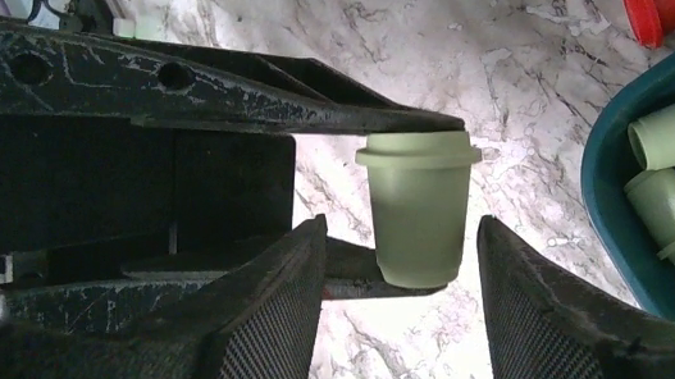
Looking at this shot, is the basket seen at [602, 182] on the left side of the fingertips? no
The basket seen at [602, 182] is the target. Which way does the mint green coffee capsule seen at [418, 205] have to move in the image to reach it, right or left? right
If the mint green coffee capsule seen at [418, 205] stays put, does the basket seen at [602, 182] need a nudge closer to the camera or farther from the camera to meet it? closer
